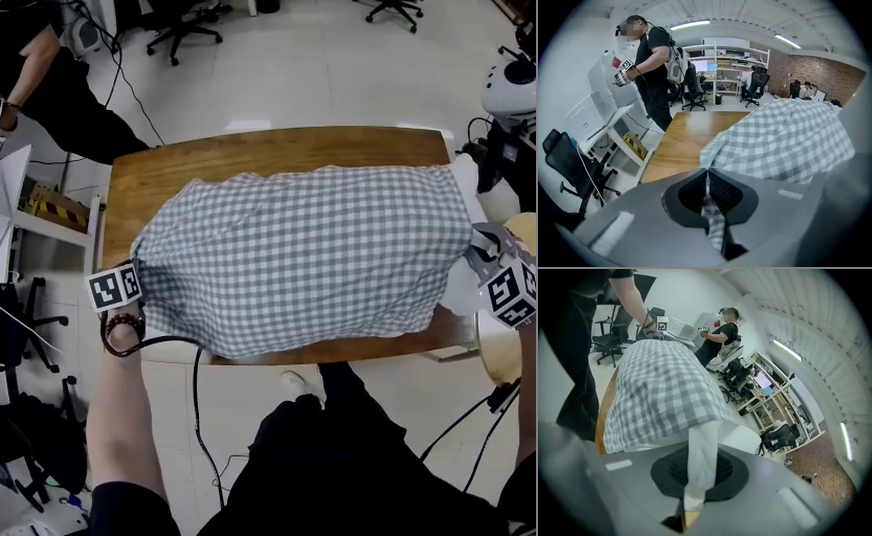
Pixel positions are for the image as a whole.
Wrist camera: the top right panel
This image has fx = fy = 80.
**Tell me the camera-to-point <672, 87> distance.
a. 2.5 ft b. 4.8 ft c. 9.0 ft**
c

